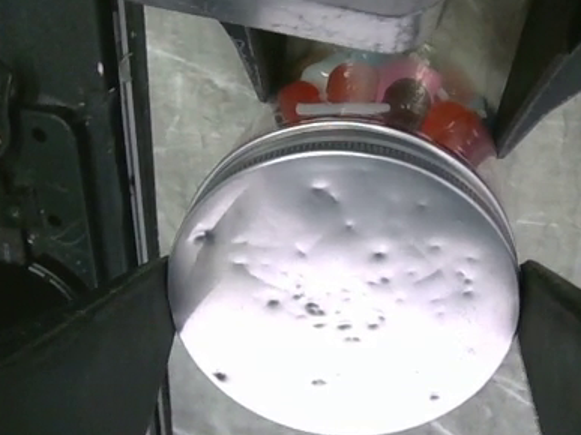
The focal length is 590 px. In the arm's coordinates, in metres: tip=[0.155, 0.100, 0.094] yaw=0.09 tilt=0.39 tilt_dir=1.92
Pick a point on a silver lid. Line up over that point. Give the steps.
Silver lid: pixel (344, 290)
Spot straight below the gripper: (343, 273)
Offset right in the picture ≈ 0.003 m
Offset up in the picture ≈ 0.006 m, after correcting for the viewing angle (in raw pixels, the point is below the landing spot)
Picture right, in the arm's axes = (cos(yaw), sin(yaw)) = (cos(0.09), sin(0.09)) = (0.996, 0.090)
Picture up, in the arm's axes = (-sin(yaw), cos(yaw)) = (-0.090, 0.996)
Move = offset right × picture right + offset up × picture up = 0.003 × (0.996, 0.090) + 0.006 × (-0.090, 0.996) = (0.002, 0.006) m
New position = tip + move = (0.155, 0.100) + (0.002, 0.006) = (0.157, 0.106) m
Distance to move = √(0.002² + 0.006²) = 0.006 m
Lined up before moving (within 0.02 m)? 0.006 < 0.02, so yes
